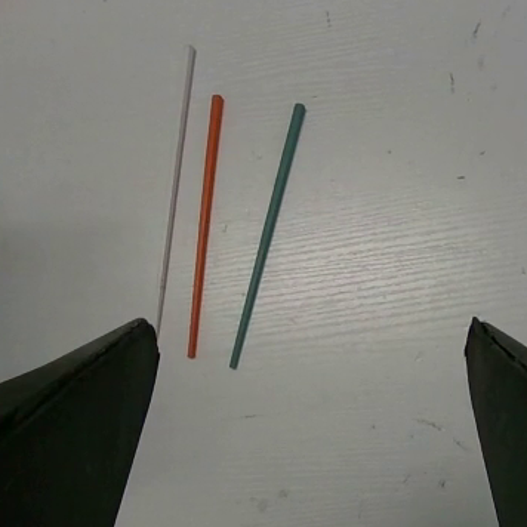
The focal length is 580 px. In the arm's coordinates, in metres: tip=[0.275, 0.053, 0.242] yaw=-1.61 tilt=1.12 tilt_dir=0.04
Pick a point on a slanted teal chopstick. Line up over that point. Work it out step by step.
Slanted teal chopstick: pixel (299, 108)
Going straight down, the gripper lands at: (381, 374)
Offset right in the picture ~ -0.055 m
Offset up in the picture ~ 0.184 m
Picture right, in the arm's axes = (cos(yaw), sin(yaw)) = (cos(-1.61), sin(-1.61)) = (-0.039, -0.999)
Picture up, in the arm's axes = (-sin(yaw), cos(yaw)) = (0.999, -0.039)
Move = offset right * picture right + offset up * picture up = -0.055 * (-0.039, -0.999) + 0.184 * (0.999, -0.039) = (0.186, 0.048) m
Goal = tip + move = (0.275, 0.053) + (0.186, 0.048) = (0.461, 0.101) m
Distance to move = sqrt(0.186**2 + 0.048**2) = 0.192 m
Lined up to begin with (within 0.02 m)? 0.192 >= 0.02, so no
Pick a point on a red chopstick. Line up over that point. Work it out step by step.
Red chopstick: pixel (218, 98)
Going straight down, the gripper lands at: (381, 374)
Offset right in the picture ~ -0.116 m
Offset up in the picture ~ 0.197 m
Picture right, in the arm's axes = (cos(yaw), sin(yaw)) = (cos(-1.61), sin(-1.61)) = (-0.039, -0.999)
Picture up, in the arm's axes = (-sin(yaw), cos(yaw)) = (0.999, -0.039)
Move = offset right * picture right + offset up * picture up = -0.116 * (-0.039, -0.999) + 0.197 * (0.999, -0.039) = (0.201, 0.108) m
Goal = tip + move = (0.275, 0.053) + (0.201, 0.108) = (0.476, 0.161) m
Distance to move = sqrt(0.201**2 + 0.108**2) = 0.228 m
Lined up to begin with (within 0.02 m)? 0.228 >= 0.02, so no
